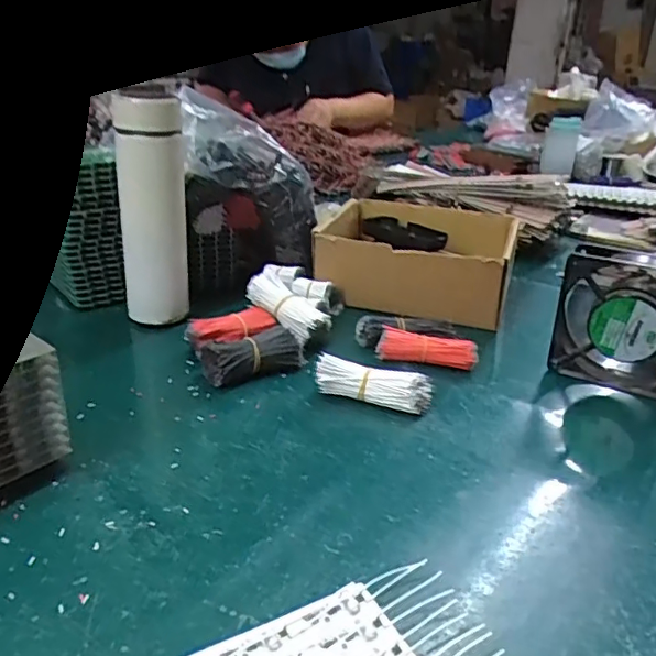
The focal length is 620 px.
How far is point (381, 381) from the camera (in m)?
0.53
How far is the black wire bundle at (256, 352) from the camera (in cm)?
58.0
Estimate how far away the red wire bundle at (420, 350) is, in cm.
59.8
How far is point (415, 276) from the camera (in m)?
0.77
